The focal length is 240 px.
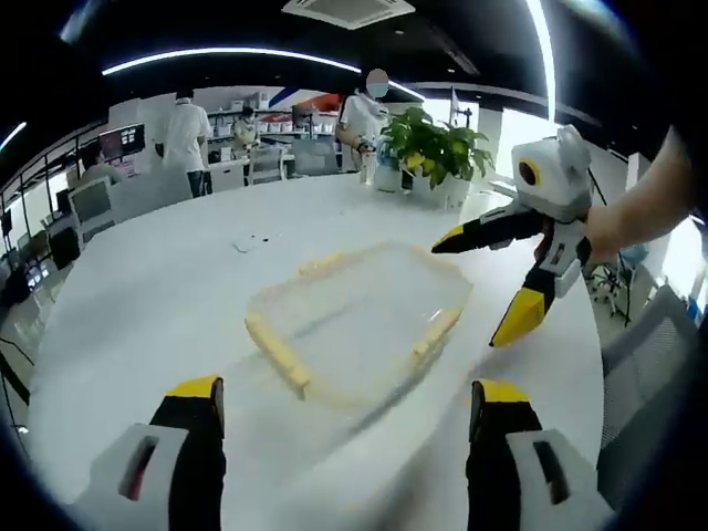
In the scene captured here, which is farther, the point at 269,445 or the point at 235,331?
the point at 235,331

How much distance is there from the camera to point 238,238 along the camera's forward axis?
0.419 meters

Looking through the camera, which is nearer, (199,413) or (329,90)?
(199,413)

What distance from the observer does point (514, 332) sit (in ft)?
0.430

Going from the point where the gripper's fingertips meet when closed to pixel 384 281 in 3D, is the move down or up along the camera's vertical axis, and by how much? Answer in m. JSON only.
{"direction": "up", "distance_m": 0.039}

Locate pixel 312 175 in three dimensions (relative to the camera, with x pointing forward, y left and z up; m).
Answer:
(2.450, 0.434, 1.097)

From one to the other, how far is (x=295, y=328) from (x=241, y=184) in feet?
10.116

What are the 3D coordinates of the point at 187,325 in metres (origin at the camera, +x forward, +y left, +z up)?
(0.214, 0.185, -0.059)

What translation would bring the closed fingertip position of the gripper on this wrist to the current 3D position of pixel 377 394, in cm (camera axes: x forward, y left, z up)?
(5.0, -2.4, -4.9)

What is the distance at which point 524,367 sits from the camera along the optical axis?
190mm

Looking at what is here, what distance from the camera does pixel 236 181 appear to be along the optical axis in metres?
2.622

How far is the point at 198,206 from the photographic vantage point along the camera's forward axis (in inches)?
24.70

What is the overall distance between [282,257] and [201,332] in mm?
184

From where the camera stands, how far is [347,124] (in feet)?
4.489

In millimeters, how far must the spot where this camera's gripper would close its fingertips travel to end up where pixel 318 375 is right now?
78

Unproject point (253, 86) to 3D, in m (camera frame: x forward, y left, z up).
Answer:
(3.997, 2.374, 4.548)

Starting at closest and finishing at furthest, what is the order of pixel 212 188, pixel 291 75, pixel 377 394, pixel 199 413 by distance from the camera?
pixel 199 413 < pixel 377 394 < pixel 212 188 < pixel 291 75

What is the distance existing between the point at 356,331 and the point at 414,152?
59.8 centimetres

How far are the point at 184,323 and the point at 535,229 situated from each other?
1.330 feet

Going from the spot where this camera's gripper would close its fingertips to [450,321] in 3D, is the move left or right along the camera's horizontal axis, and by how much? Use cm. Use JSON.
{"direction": "right", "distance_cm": 7.2}

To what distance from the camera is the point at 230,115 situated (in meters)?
4.067

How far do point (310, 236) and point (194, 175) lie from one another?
2.200m

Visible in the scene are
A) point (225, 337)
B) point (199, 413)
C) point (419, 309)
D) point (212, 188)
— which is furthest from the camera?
point (212, 188)

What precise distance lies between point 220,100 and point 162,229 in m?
5.717

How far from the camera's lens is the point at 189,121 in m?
1.541

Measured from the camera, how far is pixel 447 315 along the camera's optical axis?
153mm

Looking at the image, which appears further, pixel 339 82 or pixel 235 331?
pixel 339 82
